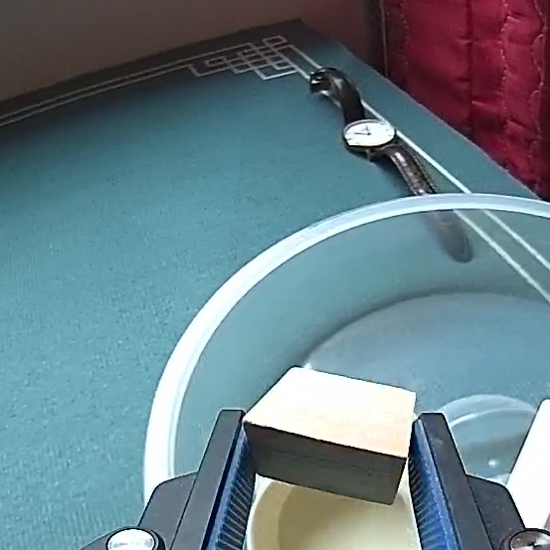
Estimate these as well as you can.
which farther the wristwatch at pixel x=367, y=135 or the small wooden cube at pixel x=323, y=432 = The wristwatch.
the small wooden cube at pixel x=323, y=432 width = 3.0 centimetres.
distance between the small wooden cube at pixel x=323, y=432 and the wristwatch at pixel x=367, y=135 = 26.5 centimetres.
